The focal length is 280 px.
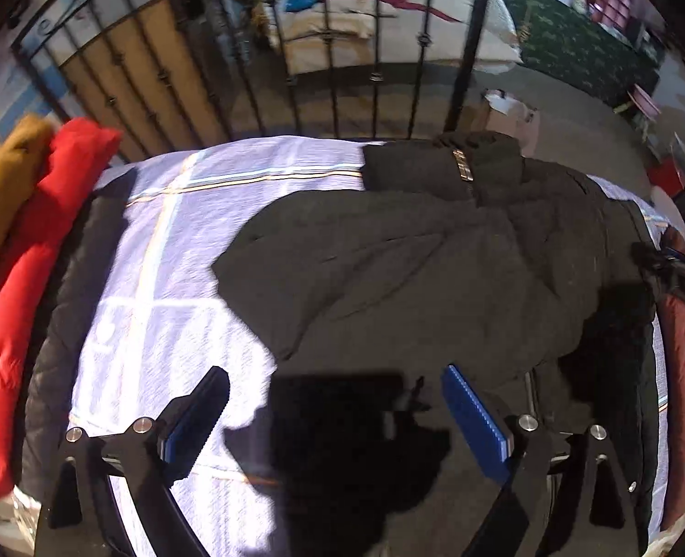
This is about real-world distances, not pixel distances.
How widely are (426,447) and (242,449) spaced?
165mm

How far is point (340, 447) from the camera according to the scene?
21.0 cm

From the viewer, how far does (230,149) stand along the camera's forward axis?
347mm

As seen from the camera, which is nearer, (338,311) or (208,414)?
(208,414)

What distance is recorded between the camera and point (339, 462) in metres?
0.205

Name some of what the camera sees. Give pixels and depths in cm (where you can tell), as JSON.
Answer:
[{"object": "bedsheet", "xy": [163, 271], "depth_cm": 27.9}, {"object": "black coat", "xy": [429, 275]}, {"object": "red garment", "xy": [30, 271]}]

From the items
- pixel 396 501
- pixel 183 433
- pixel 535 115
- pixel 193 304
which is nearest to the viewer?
pixel 183 433

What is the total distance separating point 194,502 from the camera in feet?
0.605

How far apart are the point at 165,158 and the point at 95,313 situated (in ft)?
0.842

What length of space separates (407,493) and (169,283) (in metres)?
0.323

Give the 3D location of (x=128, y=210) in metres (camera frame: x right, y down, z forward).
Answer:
(-0.307, -0.100, 0.313)

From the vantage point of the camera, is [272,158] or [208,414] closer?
[208,414]

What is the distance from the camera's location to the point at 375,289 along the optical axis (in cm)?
22.4

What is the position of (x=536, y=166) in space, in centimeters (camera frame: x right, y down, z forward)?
(26.2, -15.1, 29.3)

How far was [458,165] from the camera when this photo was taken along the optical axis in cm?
28.5

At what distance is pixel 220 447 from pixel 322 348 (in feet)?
0.464

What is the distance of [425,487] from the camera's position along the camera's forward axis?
192 millimetres

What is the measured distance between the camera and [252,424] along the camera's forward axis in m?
0.219
